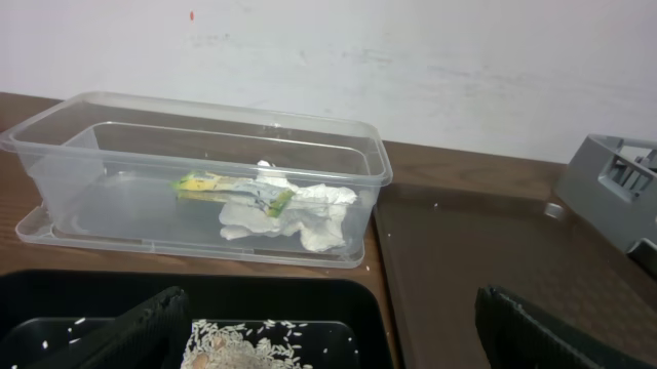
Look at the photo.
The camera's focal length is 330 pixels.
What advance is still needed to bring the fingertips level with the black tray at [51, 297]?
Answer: ~10.6 centimetres
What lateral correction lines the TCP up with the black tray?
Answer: left: 20.1 centimetres
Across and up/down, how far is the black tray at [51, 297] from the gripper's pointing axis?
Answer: left: 20.1 centimetres and down: 10.5 centimetres
